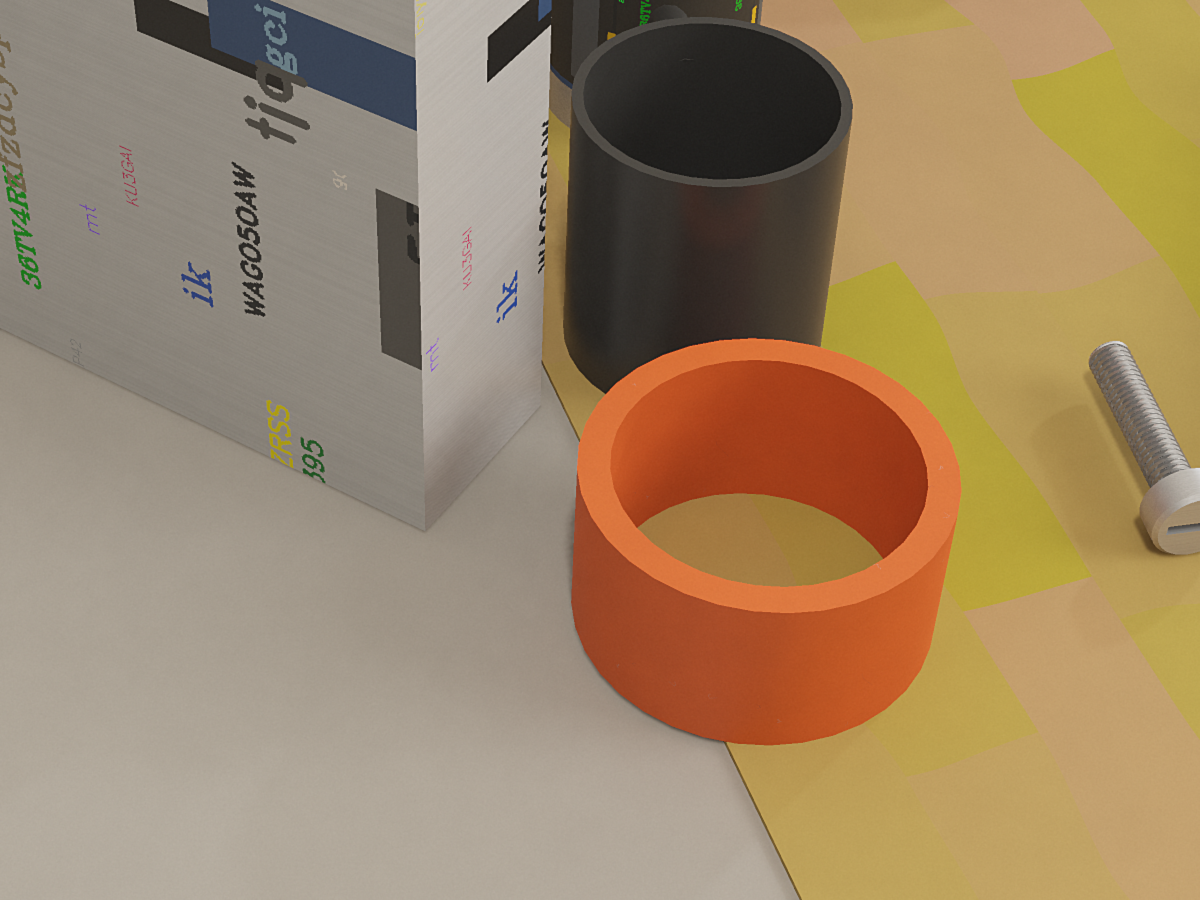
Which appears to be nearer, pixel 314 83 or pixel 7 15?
pixel 314 83

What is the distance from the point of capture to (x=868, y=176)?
2.394 ft

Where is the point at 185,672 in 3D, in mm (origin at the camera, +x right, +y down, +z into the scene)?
(-101, 54, 584)

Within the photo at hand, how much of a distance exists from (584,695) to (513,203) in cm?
12.2

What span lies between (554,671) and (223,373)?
12.0 cm

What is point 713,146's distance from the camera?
26.47 inches

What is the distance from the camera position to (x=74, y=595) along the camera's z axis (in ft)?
1.970

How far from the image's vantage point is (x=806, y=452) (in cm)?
61.8

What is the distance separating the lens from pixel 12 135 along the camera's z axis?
0.610m

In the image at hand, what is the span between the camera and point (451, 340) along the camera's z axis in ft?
1.927

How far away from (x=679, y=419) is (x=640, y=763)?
90mm

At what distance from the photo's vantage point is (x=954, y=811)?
561 millimetres

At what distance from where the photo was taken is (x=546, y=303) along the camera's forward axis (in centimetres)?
68.3

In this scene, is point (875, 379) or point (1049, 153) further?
point (1049, 153)

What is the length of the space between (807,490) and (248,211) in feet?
0.533

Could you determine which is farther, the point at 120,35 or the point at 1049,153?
the point at 1049,153

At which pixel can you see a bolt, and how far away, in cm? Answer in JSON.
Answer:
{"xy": [1151, 451], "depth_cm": 62.7}

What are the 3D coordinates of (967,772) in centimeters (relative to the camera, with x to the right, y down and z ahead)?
(8.7, 7.7, 57.0)
